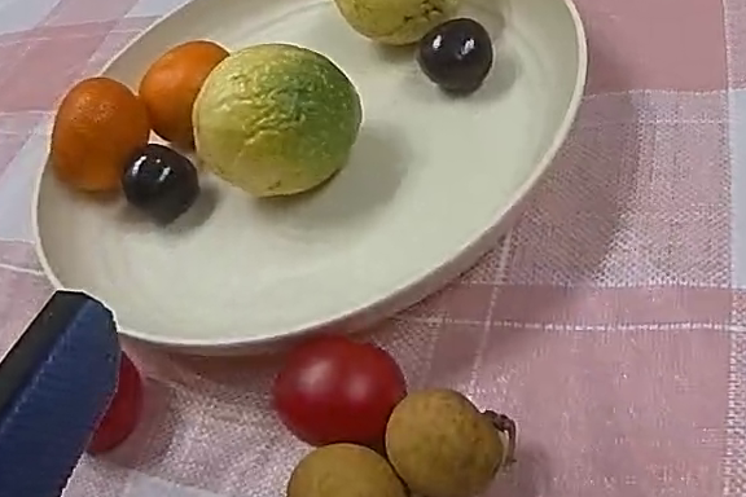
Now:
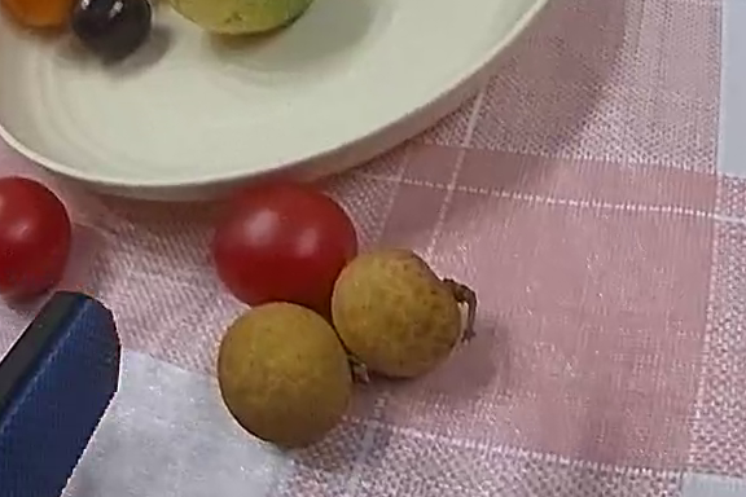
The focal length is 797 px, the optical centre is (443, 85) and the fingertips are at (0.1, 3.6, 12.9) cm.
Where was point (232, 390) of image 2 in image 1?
out of view
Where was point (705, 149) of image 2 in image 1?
[719, 265]
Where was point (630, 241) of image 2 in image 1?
[654, 359]
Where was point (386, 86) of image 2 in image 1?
[421, 236]
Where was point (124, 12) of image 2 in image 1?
[173, 176]
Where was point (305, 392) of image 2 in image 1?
out of view
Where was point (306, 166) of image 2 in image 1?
[354, 318]
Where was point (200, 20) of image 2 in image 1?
[244, 186]
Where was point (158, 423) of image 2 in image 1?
out of view
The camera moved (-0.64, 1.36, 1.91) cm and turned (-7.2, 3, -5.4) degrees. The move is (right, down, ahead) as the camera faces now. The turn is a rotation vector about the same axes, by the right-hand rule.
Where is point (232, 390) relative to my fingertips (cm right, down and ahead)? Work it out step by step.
Match in image 1: out of view, so can't triangulate
Depth by eye: about 15.3 cm
Right of the camera: about -4.4 cm
Down from the camera: about 6.3 cm
Offset = (right, down, depth) - fingertips = (-4.4, 6.3, 15.3) - (0.1, 3.6, 12.9) = (-4.5, 2.7, 2.4) cm
Between the fingers? no
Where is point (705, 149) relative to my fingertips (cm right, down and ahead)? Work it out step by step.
Match in image 1: (719, 265)
Lens distortion: too large to triangulate
Depth by eye: about 20.5 cm
Right of the camera: about 7.0 cm
Down from the camera: about 1.7 cm
Offset = (right, down, depth) - fingertips = (7.0, 1.7, 20.5) - (0.1, 3.6, 12.9) = (6.9, -1.9, 7.6) cm
Between the fingers? no
